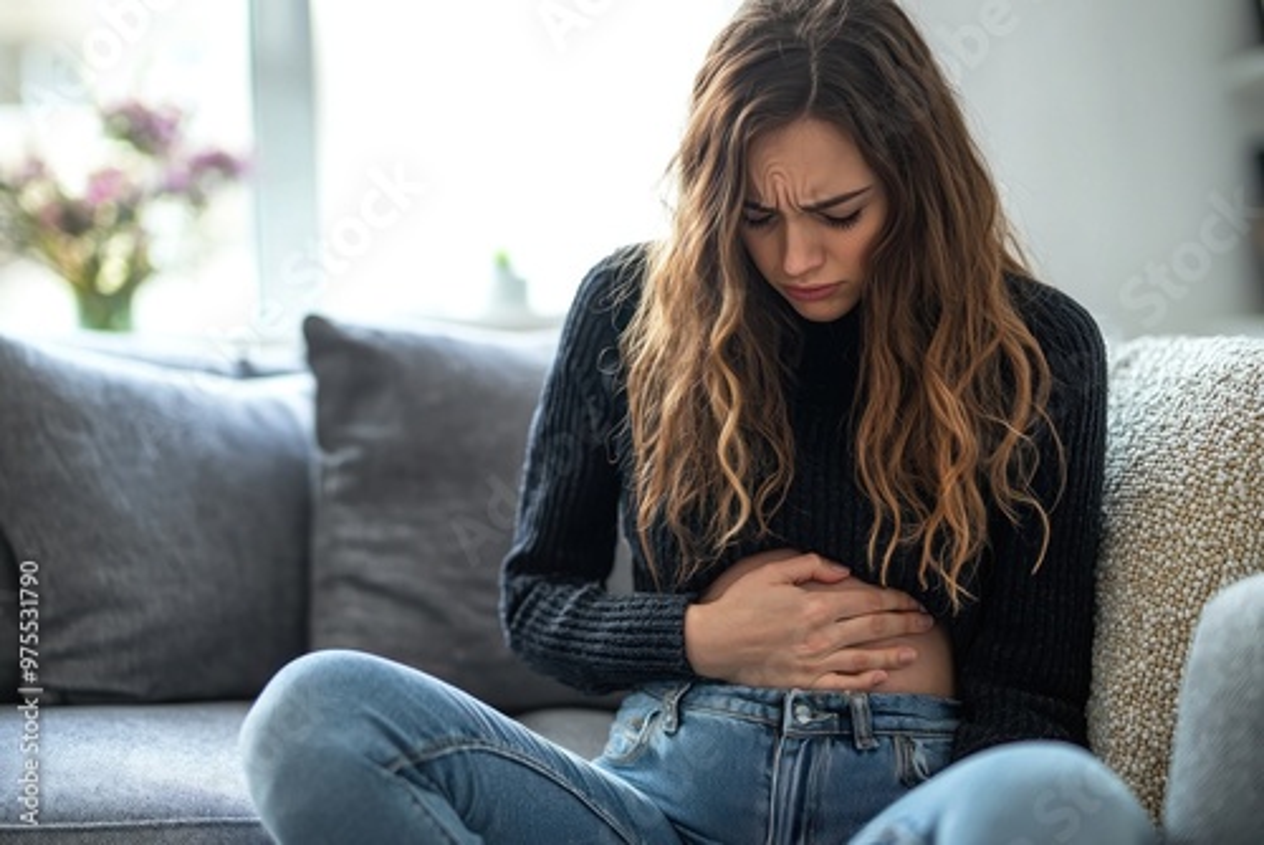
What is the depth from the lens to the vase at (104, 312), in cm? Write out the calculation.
Edge pixels: (78, 309), (131, 309)
Real size across the view ~ 8.2 cm
Size in pixels = 131 - 78 = 53 px
Focal length ~ 1530 px
Distance from the camera = focal length * real size / size in pixels = 1530 * 8.2 / 53 = 236.7 cm
